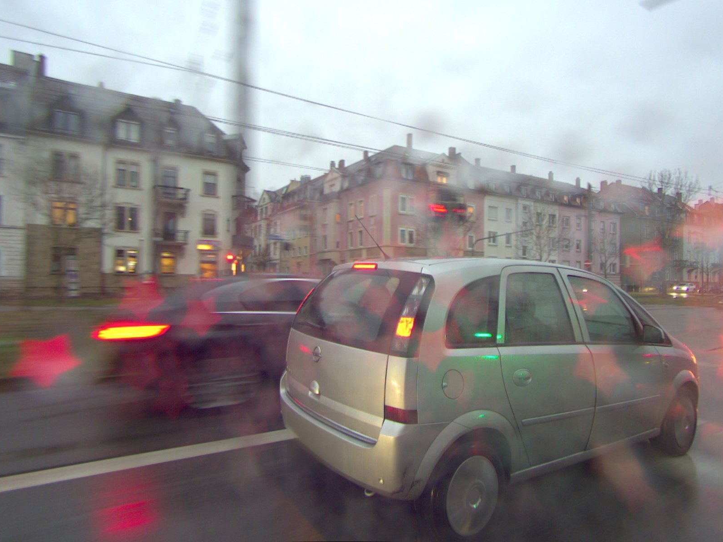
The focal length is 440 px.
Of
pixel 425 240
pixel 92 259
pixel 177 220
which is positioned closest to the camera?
pixel 92 259

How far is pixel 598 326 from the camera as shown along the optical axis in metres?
3.33

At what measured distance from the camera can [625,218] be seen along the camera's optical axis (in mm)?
77859

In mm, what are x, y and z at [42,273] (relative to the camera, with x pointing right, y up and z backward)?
(-23690, -175, -32156)

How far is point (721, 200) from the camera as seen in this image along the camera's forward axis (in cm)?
4568

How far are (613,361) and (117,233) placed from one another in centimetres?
3838

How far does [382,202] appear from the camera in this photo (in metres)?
49.2

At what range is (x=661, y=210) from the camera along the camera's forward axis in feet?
128

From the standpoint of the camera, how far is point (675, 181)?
3841cm

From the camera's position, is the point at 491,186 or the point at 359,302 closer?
the point at 359,302

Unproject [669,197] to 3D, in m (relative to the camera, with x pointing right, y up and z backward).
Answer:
(25.81, 5.91, -38.45)

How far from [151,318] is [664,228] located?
44.7m

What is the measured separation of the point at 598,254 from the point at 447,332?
1388 inches

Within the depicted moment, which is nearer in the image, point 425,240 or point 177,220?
point 177,220

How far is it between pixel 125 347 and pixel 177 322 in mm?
522

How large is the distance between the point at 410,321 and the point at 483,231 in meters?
57.1

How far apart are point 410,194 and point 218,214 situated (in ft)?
71.8

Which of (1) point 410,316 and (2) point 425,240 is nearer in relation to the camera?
(1) point 410,316

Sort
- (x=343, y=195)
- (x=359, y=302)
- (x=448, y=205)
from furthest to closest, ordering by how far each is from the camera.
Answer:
(x=343, y=195), (x=448, y=205), (x=359, y=302)

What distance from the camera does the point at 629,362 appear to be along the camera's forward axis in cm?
342

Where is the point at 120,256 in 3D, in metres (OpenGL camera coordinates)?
(-19.52, 1.14, -35.41)

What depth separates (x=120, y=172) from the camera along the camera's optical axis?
39.9 meters

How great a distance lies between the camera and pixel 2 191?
3096cm
